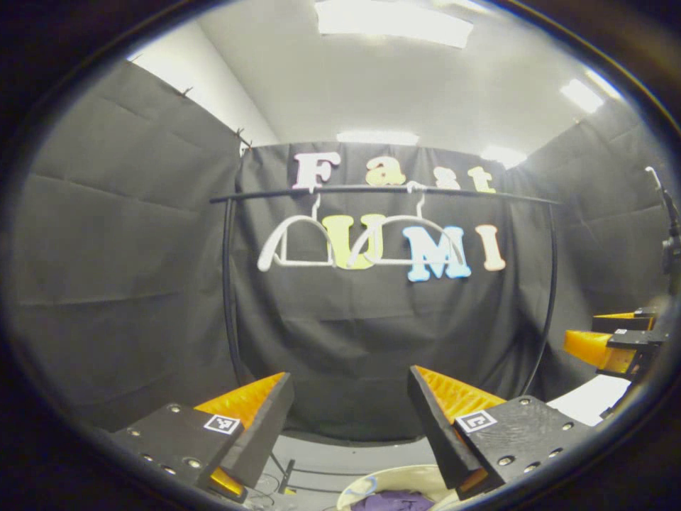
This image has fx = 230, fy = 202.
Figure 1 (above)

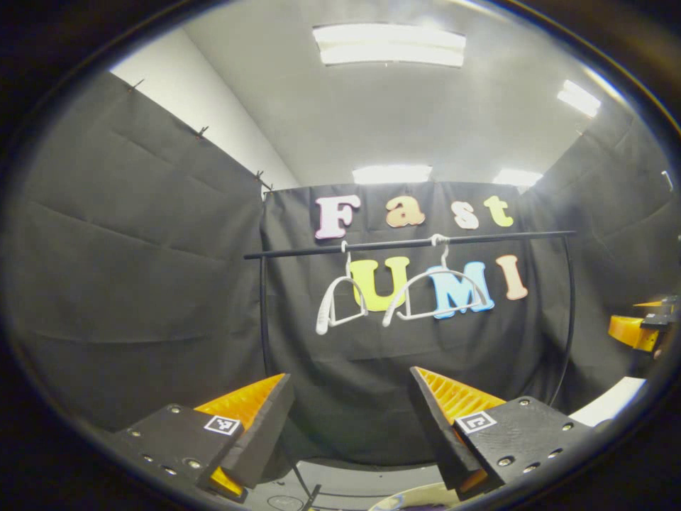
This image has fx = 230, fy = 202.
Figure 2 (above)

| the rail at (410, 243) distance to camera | 51.2 cm |
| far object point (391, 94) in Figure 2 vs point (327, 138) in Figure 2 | Point (327, 138) in Figure 2 |
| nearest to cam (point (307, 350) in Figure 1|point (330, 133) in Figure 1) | Point (307, 350) in Figure 1 |
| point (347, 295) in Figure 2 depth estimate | 116.3 cm |
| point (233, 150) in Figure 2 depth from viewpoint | 138.0 cm |
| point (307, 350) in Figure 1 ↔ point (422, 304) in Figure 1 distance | 59.9 cm |
